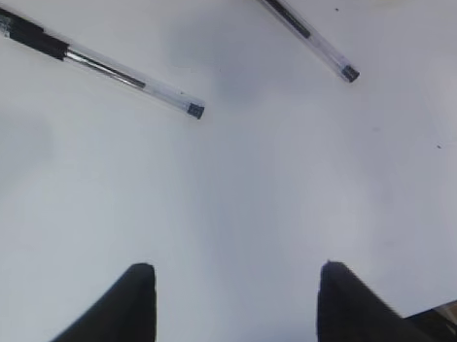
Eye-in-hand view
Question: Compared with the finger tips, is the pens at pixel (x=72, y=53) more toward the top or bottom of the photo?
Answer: top

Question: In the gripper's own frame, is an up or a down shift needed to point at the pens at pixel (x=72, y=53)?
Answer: up

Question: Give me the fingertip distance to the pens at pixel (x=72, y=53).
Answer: 7.9 in

